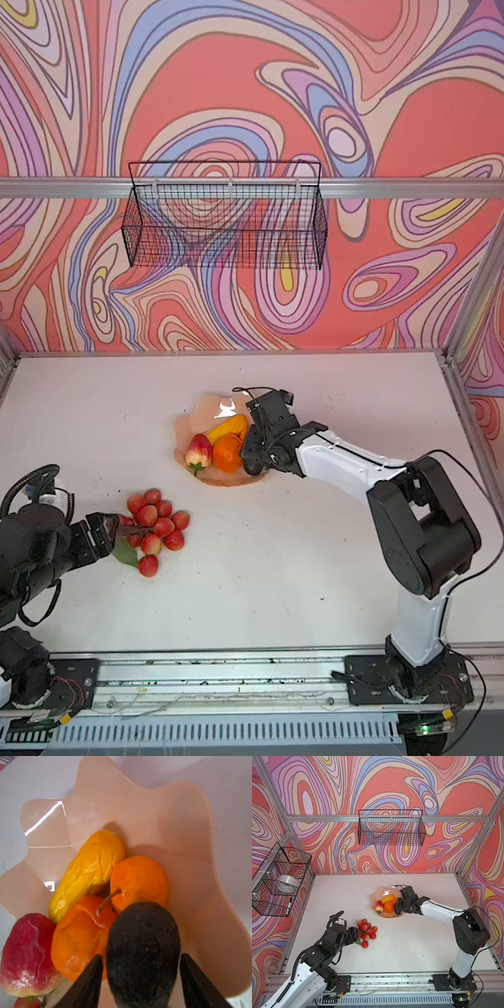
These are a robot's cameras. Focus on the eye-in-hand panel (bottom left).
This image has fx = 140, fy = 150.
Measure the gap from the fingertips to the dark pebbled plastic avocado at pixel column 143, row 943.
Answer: I'd put it at 2.2 cm.
